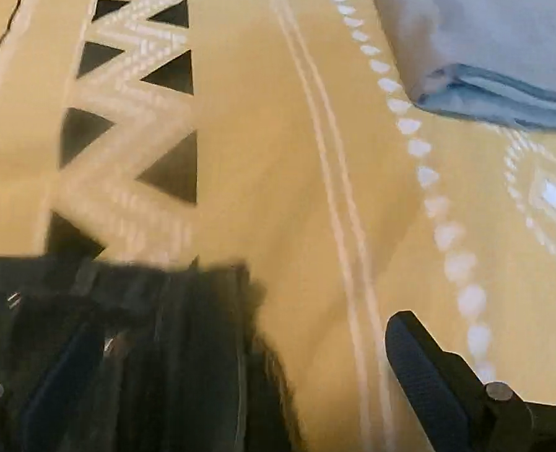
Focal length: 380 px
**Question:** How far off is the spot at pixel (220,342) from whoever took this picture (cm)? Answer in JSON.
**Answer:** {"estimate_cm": 13}

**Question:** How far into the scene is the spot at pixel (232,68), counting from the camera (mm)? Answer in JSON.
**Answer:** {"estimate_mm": 202}

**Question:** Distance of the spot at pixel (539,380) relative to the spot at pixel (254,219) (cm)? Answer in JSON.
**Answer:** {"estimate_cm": 15}

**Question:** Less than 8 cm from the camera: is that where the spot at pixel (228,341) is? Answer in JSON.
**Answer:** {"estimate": false}

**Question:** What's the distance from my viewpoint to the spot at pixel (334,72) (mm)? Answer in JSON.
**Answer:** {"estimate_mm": 207}

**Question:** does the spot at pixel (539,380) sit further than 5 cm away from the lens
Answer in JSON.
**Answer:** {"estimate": true}

